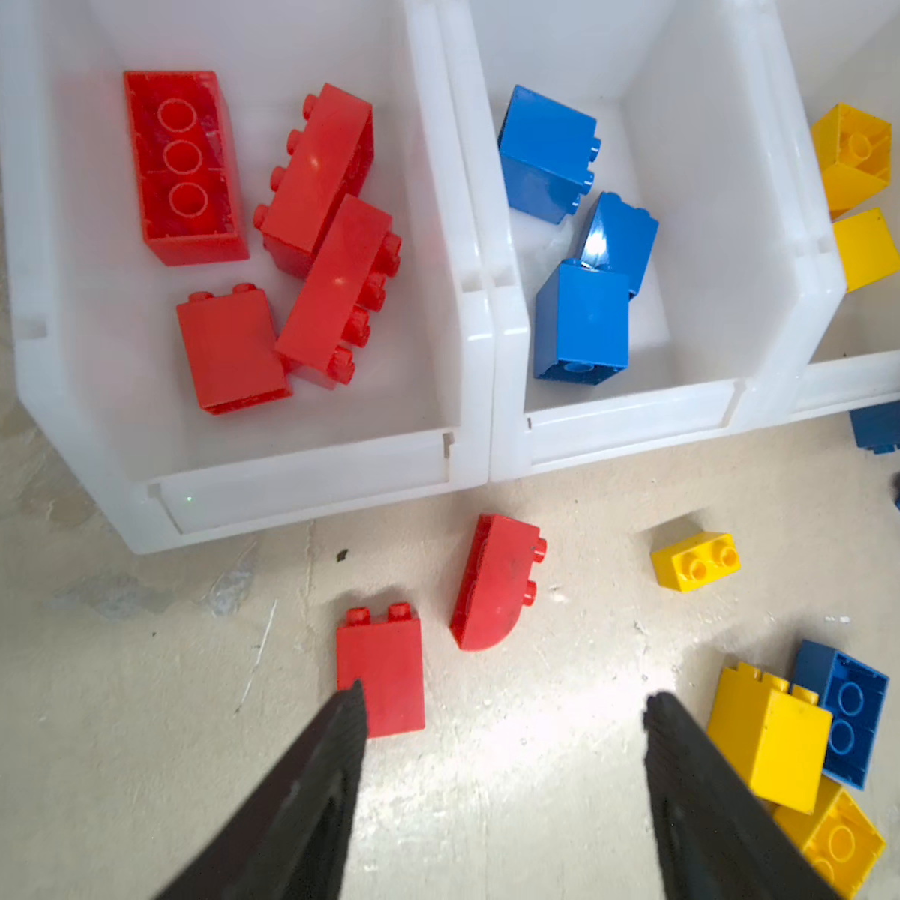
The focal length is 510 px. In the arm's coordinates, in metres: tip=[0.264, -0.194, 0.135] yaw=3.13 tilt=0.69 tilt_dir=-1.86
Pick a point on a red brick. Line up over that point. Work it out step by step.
Red brick: at (386, 679)
Spot straight below the gripper: (441, 626)
Error right in the picture ≈ -0.021 m
Error up in the picture ≈ -0.014 m
Picture right, in the arm's axes = (cos(yaw), sin(yaw)) = (cos(3.13), sin(3.13)) = (-1.000, 0.012)
Picture up, in the arm's axes = (-sin(yaw), cos(yaw)) = (-0.012, -1.000)
Move = error right × picture right + error up × picture up = -0.021 × (-1.000, 0.012) + (-0.014) × (-0.012, -1.000) = (0.021, 0.014) m
New position = tip + move = (0.264, -0.194) + (0.021, 0.014) = (0.285, -0.180) m
Length of the move = √(0.021² + 0.014²) = 0.025 m
Already lined up (within 0.02 m)? 0.025 ≥ 0.02, so no
